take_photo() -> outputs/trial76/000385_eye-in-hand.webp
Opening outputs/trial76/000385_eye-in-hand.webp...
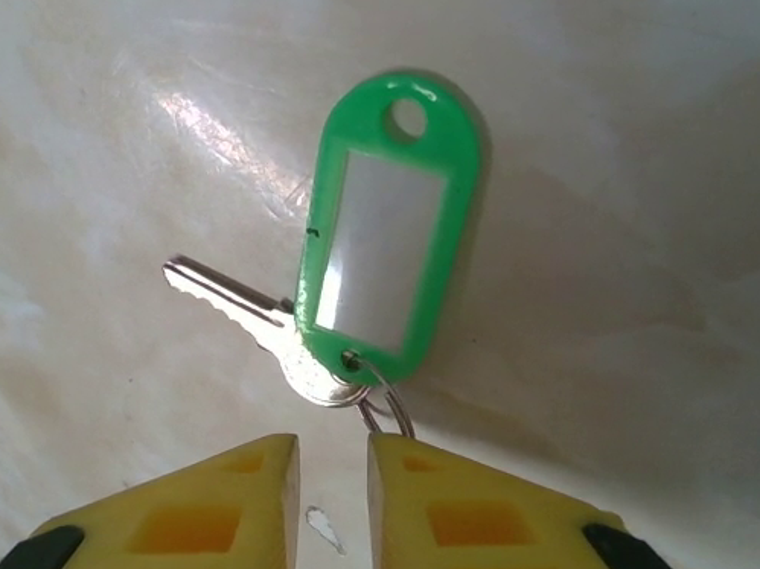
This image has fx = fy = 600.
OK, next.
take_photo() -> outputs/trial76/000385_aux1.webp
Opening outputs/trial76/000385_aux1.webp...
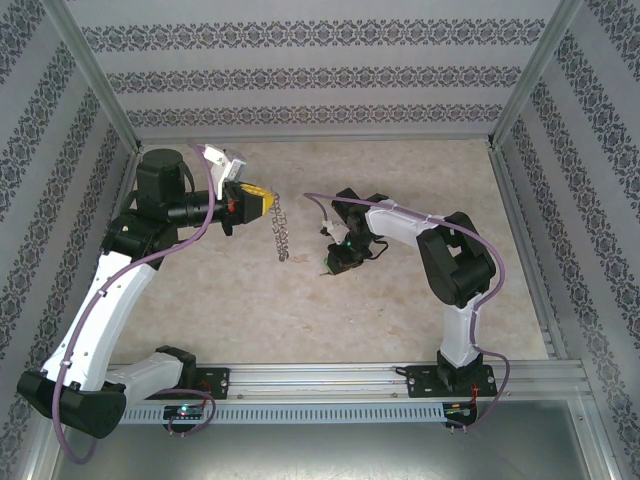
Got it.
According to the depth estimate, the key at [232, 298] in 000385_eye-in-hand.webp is 11 cm from the camera.
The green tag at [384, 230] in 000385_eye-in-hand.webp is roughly 2 cm across.
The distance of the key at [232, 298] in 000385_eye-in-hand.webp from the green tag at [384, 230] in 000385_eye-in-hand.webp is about 3 cm.
